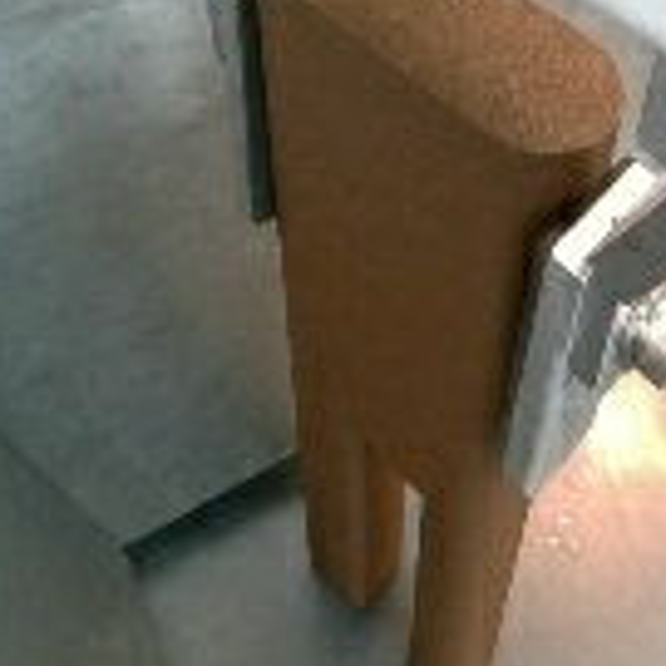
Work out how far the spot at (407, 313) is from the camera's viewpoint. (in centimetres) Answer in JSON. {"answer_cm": 15.2}
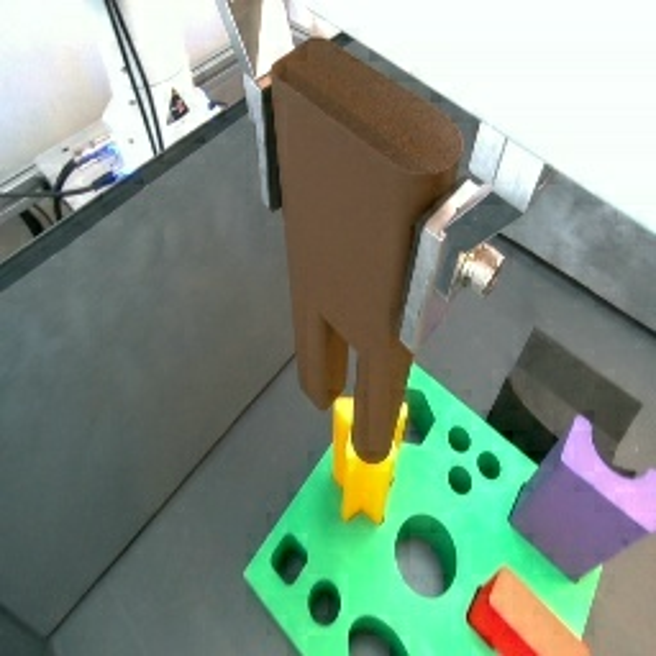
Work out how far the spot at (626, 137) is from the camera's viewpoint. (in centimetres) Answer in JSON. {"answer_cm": 6.1}
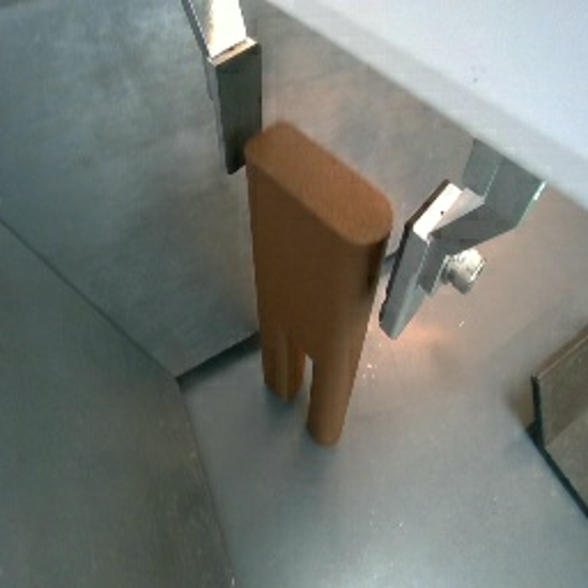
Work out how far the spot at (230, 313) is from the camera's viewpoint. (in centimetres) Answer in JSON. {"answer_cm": 26.3}
